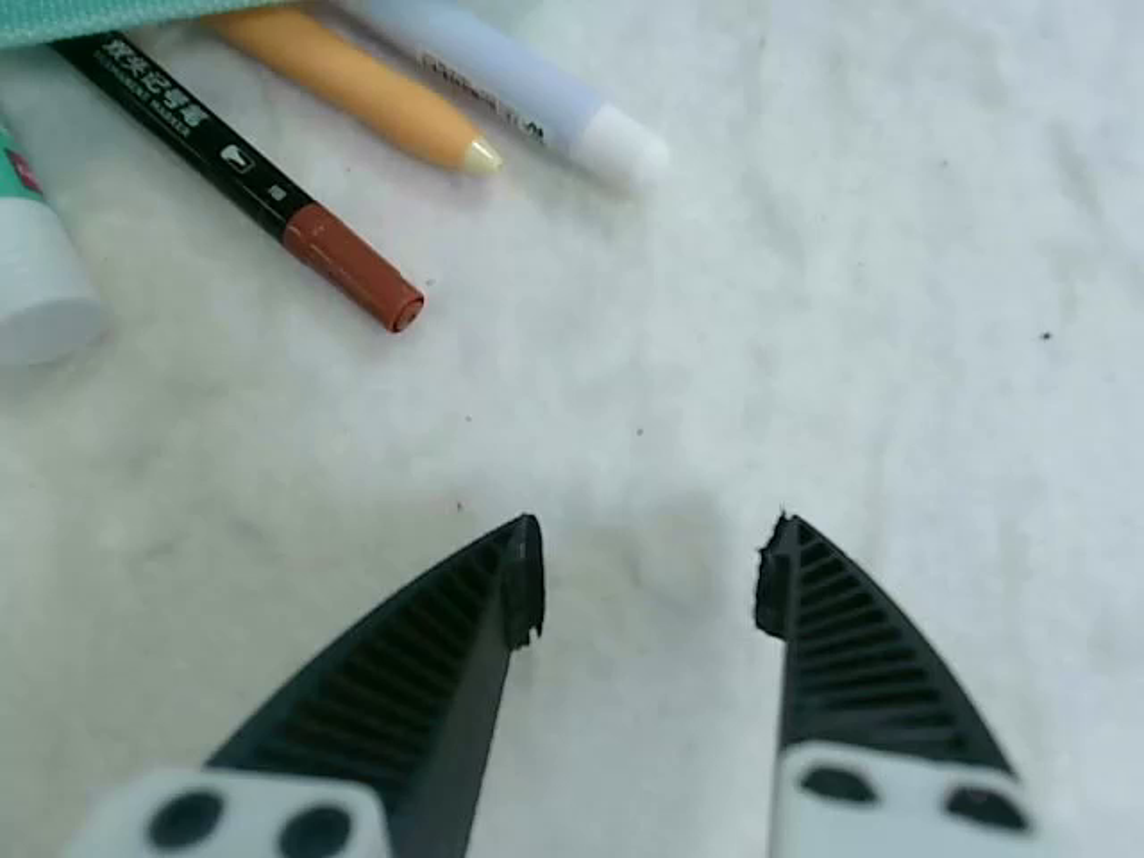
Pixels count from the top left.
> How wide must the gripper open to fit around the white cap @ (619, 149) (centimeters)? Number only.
1.7
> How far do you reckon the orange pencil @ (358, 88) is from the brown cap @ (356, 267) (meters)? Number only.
0.039
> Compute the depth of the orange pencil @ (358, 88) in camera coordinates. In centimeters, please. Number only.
16.3
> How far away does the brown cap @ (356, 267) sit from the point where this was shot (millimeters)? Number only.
154
